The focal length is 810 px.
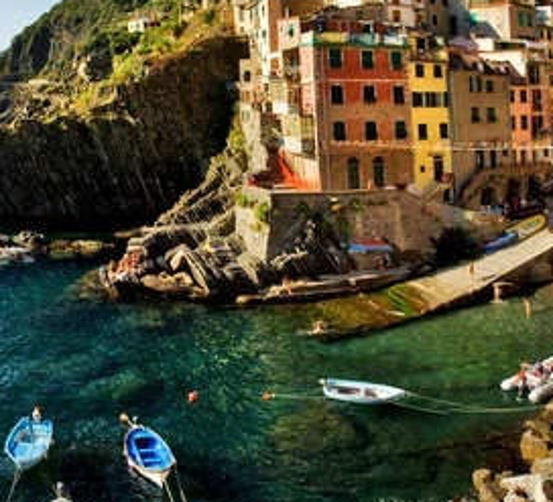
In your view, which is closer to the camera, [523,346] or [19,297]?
[523,346]

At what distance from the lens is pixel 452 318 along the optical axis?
41.0 m

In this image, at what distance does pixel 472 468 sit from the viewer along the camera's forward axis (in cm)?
2584

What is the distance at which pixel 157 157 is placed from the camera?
6834 cm

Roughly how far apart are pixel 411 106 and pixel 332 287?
1375cm

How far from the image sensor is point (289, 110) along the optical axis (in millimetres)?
52779

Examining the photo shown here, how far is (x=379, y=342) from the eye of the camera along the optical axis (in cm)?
3781

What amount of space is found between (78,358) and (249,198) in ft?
53.2

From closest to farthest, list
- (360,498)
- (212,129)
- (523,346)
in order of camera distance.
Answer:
1. (360,498)
2. (523,346)
3. (212,129)

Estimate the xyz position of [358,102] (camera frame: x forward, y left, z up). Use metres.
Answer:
(49.56, -5.03, 9.14)

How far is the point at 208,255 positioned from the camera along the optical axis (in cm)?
4697

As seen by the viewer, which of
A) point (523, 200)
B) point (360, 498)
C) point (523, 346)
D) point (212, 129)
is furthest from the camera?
point (212, 129)

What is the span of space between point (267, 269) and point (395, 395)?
16.6 meters

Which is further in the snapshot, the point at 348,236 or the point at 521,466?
the point at 348,236

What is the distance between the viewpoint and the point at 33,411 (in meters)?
29.1

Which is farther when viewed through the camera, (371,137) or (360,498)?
(371,137)

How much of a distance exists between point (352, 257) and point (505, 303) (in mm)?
8950

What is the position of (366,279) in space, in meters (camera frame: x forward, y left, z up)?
(44.98, -4.94, -1.51)

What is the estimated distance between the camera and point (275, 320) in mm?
41502

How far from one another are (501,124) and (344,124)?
11.8 meters

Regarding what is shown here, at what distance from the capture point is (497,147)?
2110 inches

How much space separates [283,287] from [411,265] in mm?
8071

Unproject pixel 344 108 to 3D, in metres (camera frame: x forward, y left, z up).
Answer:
(49.22, -4.13, 8.71)
